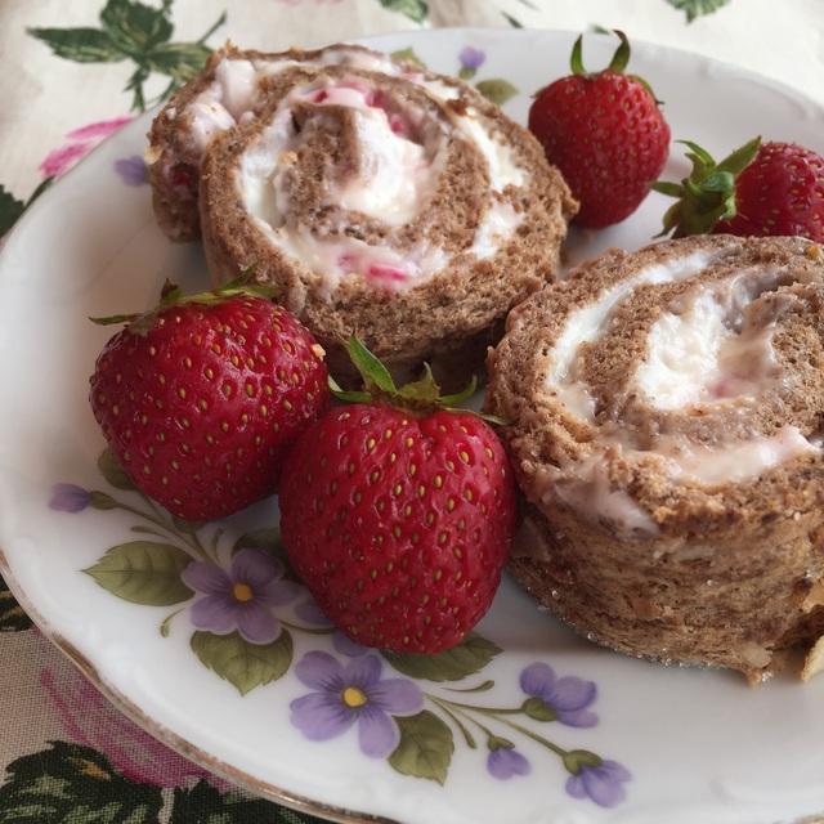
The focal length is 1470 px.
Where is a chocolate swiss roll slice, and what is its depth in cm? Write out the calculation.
Pixel: (362, 200)
Edge pixels: (161, 115), (547, 281)
Size in pixels = sqrt((547 - 161)**2 + (281 - 115)**2) = 420 px
Actual size ~ 7.4 cm
Distance = focal length * actual size / size in pixels = 1470 * 7.4 / 420 = 25.9 cm
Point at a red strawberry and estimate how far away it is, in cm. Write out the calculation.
Pixel: (398, 515)
Edge pixels: (354, 340), (416, 652)
Size in pixels = sqrt((416 - 354)**2 + (652 - 340)**2) = 318 px
Actual size ~ 4.5 cm
Distance = focal length * actual size / size in pixels = 1470 * 4.5 / 318 = 20.8 cm
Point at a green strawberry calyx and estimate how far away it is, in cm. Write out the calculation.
Pixel: (188, 300)
Edge pixels: (93, 322), (278, 286)
Size in pixels = sqrt((278 - 93)**2 + (322 - 286)**2) = 188 px
Actual size ~ 2.8 cm
Distance = focal length * actual size / size in pixels = 1470 * 2.8 / 188 = 21.9 cm
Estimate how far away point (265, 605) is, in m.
0.23
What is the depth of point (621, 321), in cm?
24.0
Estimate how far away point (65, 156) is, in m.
0.32
